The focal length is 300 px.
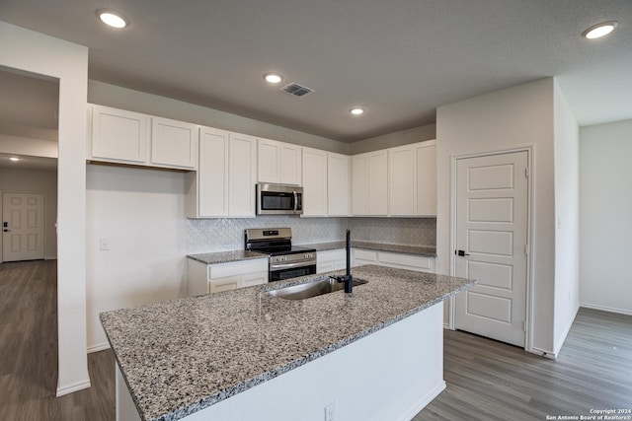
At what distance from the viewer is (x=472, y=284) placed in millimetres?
2201

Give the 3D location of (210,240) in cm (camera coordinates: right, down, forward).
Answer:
(-131, 37, 376)

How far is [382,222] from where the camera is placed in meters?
4.94

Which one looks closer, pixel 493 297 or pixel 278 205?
pixel 493 297

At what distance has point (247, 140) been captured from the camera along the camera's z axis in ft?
12.3

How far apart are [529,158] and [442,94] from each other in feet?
3.60

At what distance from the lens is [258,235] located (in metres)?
4.11

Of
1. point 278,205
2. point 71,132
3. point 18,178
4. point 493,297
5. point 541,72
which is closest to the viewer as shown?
point 71,132

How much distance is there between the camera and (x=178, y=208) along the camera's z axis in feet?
11.6

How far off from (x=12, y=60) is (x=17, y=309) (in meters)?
4.01

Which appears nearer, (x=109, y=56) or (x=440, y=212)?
(x=109, y=56)

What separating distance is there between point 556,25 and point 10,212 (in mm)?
11839

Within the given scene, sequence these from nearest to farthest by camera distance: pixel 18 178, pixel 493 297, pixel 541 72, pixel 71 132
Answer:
pixel 71 132 → pixel 541 72 → pixel 493 297 → pixel 18 178

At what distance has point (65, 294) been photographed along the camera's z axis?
7.61ft

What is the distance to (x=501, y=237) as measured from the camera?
3.21 m

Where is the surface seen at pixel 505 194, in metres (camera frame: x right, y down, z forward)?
(1.99, -0.17, 3.18)

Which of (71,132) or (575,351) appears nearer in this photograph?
(71,132)

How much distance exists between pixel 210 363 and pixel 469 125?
3.52m

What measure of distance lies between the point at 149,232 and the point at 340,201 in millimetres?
2738

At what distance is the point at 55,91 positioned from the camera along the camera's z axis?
3.22 m

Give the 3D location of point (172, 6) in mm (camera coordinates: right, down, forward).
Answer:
(-910, -1294, 1908)

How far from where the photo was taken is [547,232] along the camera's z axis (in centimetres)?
291

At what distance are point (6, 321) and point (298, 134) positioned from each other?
464 cm
